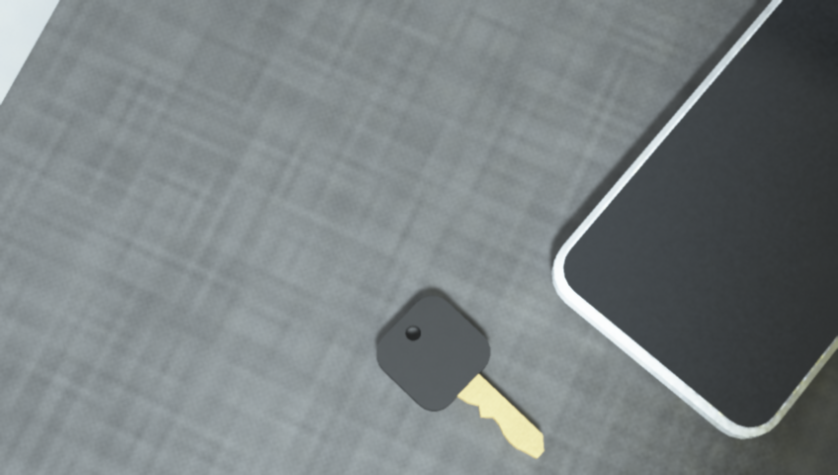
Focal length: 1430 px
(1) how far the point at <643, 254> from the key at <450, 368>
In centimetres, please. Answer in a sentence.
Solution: I'd say 5.7 cm.
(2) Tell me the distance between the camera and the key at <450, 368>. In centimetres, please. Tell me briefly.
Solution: Looks like 35.8 cm.
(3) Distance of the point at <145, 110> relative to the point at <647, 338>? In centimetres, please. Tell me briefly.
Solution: Looks like 14.3 cm.
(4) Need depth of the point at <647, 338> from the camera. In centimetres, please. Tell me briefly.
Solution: Maybe 35.6 cm.
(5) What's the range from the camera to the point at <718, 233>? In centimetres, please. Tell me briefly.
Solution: 36.3 cm from the camera.
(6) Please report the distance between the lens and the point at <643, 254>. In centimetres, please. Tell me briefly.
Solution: Close to 36.1 cm.
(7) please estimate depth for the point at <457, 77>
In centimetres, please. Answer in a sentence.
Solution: That's 38.0 cm.
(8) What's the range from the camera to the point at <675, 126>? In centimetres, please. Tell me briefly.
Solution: Depth: 37.0 cm.
